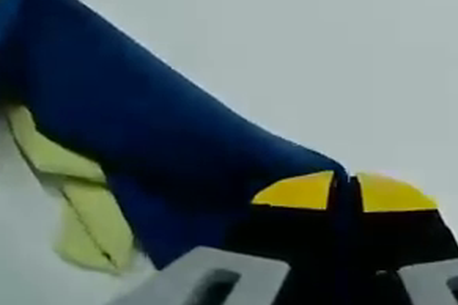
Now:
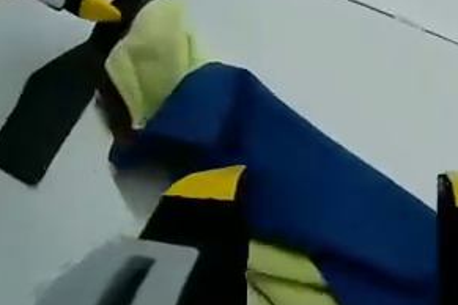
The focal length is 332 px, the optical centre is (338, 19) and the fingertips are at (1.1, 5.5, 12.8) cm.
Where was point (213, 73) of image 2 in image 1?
out of view
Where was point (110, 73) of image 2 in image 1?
out of view
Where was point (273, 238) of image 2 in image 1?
[64, 140]
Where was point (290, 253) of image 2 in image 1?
[80, 155]
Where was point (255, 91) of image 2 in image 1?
out of view
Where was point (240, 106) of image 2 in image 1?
[28, 10]
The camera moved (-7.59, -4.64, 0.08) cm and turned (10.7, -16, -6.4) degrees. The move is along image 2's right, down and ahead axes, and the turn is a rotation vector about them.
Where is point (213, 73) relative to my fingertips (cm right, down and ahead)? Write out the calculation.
In image 1: out of view, so can't triangulate
Depth by eye ≈ 19.7 cm
Right of the camera ≈ -7.9 cm
Down from the camera ≈ 3.4 cm
Offset = (right, down, depth) - fingertips = (-7.9, 3.4, 19.7) - (1.1, 5.5, 12.8) = (-9.0, -2.1, 6.9) cm
Between the fingers? no
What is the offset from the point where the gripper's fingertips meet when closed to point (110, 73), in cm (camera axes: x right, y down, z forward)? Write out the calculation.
In image 1: out of view, so can't triangulate
Depth by eye ≈ 23.4 cm
Right of the camera ≈ -19.6 cm
Down from the camera ≈ 4.6 cm
Offset = (right, down, depth) - fingertips = (-19.6, 4.6, 23.4) - (1.1, 5.5, 12.8) = (-20.7, -0.9, 10.6) cm
Between the fingers? no
